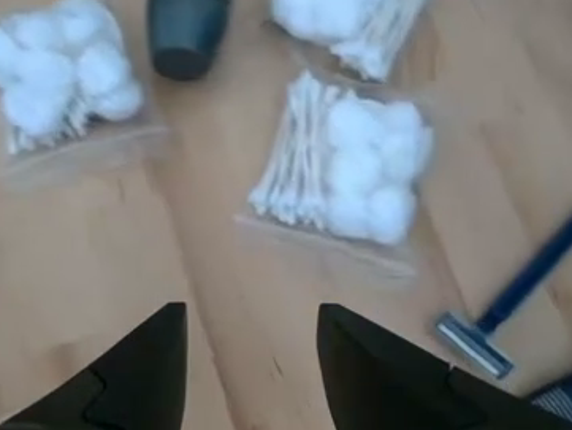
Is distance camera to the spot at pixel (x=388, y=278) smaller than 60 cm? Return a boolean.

true

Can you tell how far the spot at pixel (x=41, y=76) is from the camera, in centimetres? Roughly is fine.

26 cm

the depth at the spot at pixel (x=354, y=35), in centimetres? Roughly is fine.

29 cm

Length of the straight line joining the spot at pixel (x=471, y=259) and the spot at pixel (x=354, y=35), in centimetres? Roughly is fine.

14 cm

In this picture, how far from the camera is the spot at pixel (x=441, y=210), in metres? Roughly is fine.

0.30 m

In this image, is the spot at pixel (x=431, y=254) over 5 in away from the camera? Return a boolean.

true

